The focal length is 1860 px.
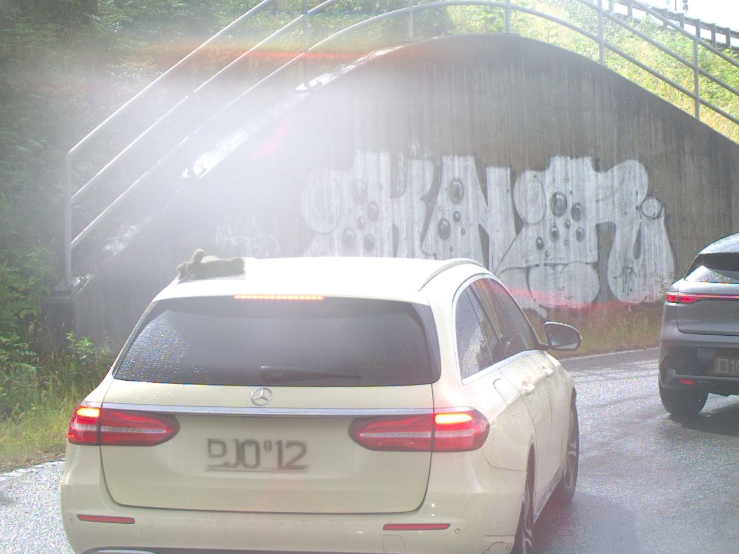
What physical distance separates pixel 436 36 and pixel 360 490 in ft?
52.7

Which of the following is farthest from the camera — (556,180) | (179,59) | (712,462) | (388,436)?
(556,180)

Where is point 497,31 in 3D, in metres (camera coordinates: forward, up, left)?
(23.17, 3.05, -1.59)

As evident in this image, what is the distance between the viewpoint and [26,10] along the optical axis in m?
23.4

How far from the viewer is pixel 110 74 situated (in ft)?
68.8

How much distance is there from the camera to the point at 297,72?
2064cm

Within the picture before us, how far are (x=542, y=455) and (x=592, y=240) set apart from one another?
1603 centimetres

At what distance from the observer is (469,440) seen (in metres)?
6.85

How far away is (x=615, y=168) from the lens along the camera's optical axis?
23.8 metres

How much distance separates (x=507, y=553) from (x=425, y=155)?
574 inches

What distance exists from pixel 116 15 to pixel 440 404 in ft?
50.3

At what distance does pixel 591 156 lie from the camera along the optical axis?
23542 mm

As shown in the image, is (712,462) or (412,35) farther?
(412,35)

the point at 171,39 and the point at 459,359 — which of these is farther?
the point at 171,39

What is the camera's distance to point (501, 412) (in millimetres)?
7186

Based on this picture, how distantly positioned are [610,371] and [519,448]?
37.2 feet

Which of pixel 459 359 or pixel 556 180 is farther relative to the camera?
pixel 556 180

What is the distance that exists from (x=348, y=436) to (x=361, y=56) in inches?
599

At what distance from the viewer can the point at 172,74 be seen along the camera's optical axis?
66.2 ft

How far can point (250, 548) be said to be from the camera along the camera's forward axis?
22.2 feet

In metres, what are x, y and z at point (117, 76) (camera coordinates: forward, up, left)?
(21.12, 2.26, 2.85)

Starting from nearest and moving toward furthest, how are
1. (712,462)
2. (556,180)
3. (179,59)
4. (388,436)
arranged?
1. (388,436)
2. (712,462)
3. (179,59)
4. (556,180)

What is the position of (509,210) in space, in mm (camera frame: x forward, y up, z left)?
(22468, 793, -1693)
